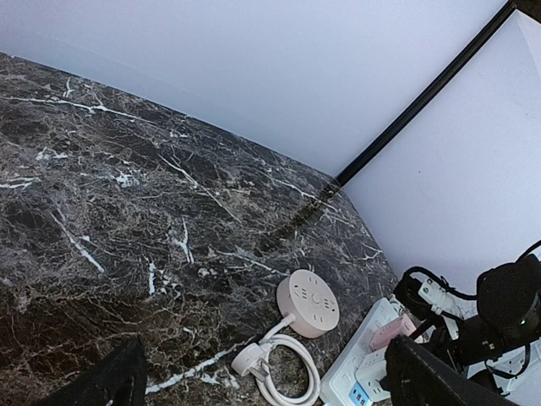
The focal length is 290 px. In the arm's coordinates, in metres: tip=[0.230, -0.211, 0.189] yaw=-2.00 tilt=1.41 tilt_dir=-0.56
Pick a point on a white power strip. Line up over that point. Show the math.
White power strip: at (341, 389)
Going straight down, the gripper lands: below the picture
Gap right in the picture ≈ 0.231 m
Gap up in the picture ≈ 0.064 m
Picture right, in the arm's axes = (cos(yaw), sin(yaw)) = (cos(-2.00), sin(-2.00)) = (-0.416, -0.909)
Picture up, in the arm's axes = (-sin(yaw), cos(yaw)) = (0.909, -0.416)
Move = gap right * picture right + gap up * picture up = 0.231 * (-0.416, -0.909) + 0.064 * (0.909, -0.416) = (-0.038, -0.237) m
Goal = tip + move = (0.230, -0.211) + (-0.038, -0.237) = (0.192, -0.448) m
Distance to move = sqrt((-0.038)^2 + (-0.237)^2) = 0.240 m
Lined up already (within 0.02 m)? 0.240 >= 0.02, so no
